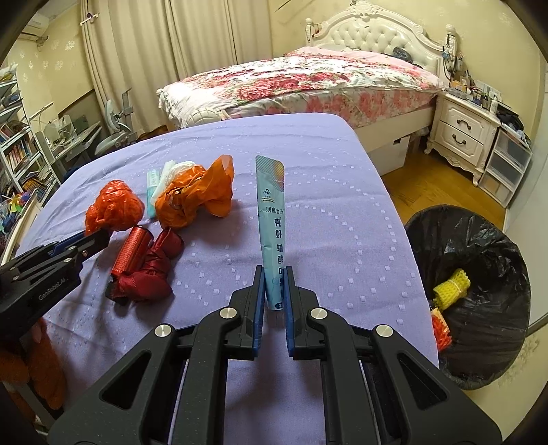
I want to know how far the spot at (254, 74) is from the camera. Answer: roughly 77.6 cm
What's the spatial distance between the spot at (236, 101) and the spot at (293, 291)? Answer: roughly 56.7 cm
Compared with the spot at (210, 57), is the spot at (236, 101) closer to the camera? (Y/N) Answer: Y
Tell me the distance from the viewpoint to the spot at (293, 291). Answer: roughly 9.2 cm
Judging from the image, how far is the spot at (210, 57) from the spot at (254, 74)? Answer: roughly 205.8 cm
Using depth, how far is the spot at (319, 152) from the spot at (419, 177)? Answer: roughly 129.6 cm
